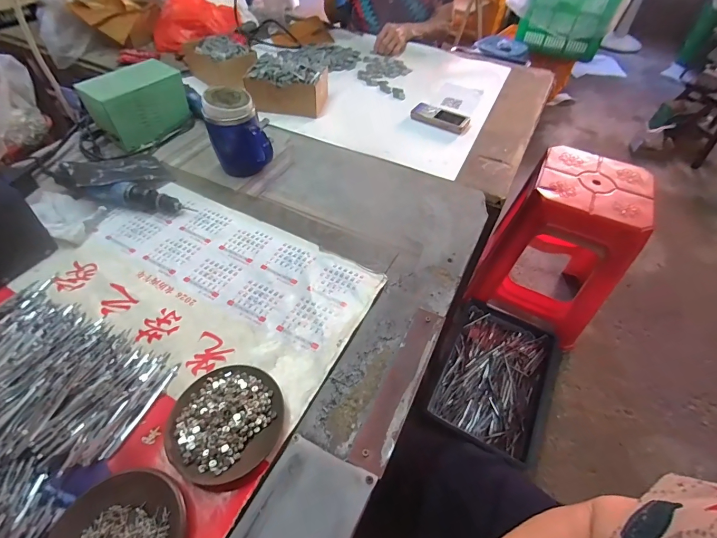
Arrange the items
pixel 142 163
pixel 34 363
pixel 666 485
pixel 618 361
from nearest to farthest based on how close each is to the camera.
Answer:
pixel 666 485, pixel 34 363, pixel 142 163, pixel 618 361

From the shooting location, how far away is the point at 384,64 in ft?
3.312

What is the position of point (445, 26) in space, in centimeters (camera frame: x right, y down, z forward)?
(29.5, -82.1, 119.1)

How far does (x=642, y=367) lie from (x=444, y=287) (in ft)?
3.784

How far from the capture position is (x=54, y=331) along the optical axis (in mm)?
411

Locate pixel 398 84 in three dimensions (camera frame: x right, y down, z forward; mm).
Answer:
(105, -487, 931)

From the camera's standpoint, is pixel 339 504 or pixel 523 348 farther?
pixel 523 348

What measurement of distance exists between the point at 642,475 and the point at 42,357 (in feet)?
4.368

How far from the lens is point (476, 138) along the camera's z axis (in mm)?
766

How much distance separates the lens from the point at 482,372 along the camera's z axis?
1068mm

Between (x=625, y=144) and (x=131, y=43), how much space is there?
8.367ft

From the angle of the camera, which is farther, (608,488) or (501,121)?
(608,488)

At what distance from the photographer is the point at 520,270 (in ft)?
4.592

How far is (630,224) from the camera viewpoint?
2.707 ft

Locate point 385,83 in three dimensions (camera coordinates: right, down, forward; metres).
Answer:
(0.070, -0.489, 0.927)

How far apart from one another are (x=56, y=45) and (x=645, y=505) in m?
1.479

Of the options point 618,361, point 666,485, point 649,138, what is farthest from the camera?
point 649,138

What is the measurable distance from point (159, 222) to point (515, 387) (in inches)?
40.02

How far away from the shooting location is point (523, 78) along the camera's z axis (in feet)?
3.165

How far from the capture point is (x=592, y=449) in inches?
37.75

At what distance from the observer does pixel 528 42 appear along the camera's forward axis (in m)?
2.334

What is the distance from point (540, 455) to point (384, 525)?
0.772m

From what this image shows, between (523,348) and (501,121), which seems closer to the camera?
(501,121)
